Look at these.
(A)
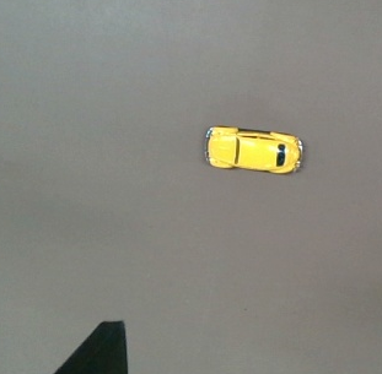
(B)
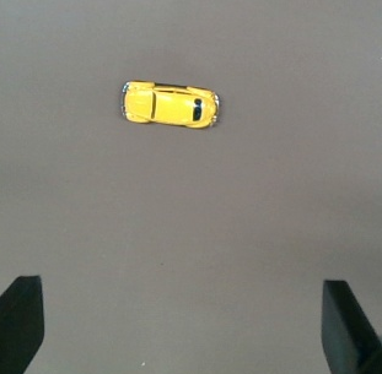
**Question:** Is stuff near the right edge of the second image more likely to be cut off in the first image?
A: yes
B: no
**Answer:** A

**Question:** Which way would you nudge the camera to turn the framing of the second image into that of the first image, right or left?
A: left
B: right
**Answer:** A

